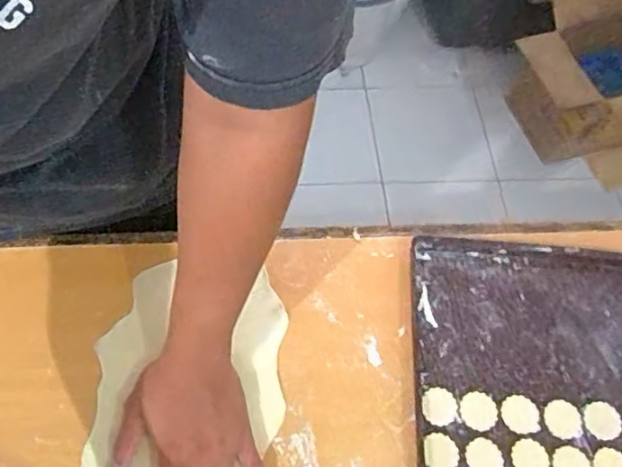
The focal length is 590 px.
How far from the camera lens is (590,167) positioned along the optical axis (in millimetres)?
1571

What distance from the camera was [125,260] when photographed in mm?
575

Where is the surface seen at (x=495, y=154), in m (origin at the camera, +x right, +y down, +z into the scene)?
(0.484, -0.212, 1.685)

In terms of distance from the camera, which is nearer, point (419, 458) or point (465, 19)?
point (419, 458)

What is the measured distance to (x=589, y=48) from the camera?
1.528 m

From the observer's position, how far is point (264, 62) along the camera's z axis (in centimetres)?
31.7

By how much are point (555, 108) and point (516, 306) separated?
3.535 ft

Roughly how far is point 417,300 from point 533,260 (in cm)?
13.4

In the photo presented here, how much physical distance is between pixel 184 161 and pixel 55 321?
0.791 ft

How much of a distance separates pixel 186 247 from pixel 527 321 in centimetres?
36.0

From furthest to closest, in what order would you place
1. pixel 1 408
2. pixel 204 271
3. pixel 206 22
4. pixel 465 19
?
pixel 465 19, pixel 1 408, pixel 204 271, pixel 206 22

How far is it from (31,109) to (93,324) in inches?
10.52

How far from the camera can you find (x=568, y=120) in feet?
5.071

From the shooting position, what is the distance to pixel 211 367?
495 millimetres

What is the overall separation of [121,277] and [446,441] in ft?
1.125

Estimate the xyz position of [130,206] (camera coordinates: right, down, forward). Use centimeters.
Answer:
(-17.2, -2.6, 53.4)

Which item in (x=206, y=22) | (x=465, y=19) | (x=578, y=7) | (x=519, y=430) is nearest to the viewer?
(x=206, y=22)

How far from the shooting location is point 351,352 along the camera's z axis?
585 millimetres

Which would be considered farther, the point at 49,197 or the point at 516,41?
the point at 516,41

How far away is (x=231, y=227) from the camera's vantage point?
16.32 inches

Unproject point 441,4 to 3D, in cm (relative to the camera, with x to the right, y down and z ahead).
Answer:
(34.9, -64.0, 172.3)

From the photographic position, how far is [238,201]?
1.312ft
